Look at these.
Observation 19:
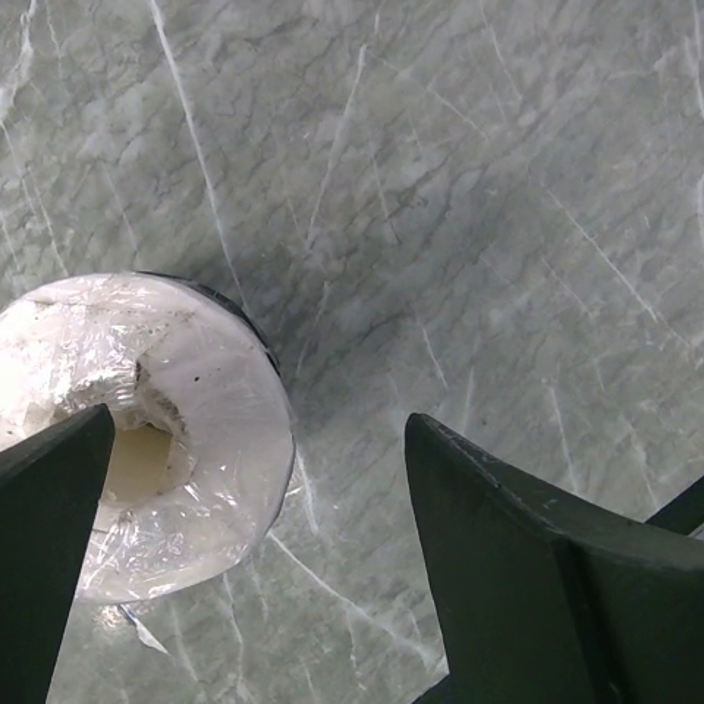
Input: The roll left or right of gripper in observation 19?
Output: Left
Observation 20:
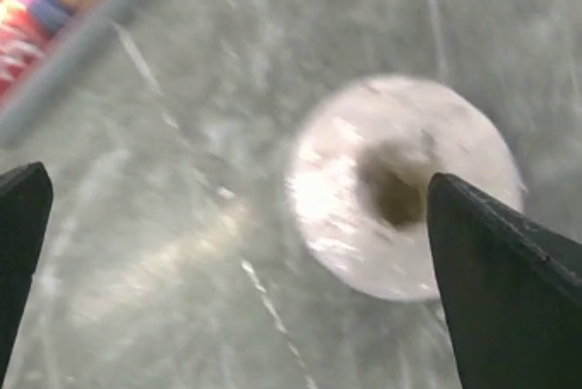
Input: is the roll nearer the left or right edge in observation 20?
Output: Right
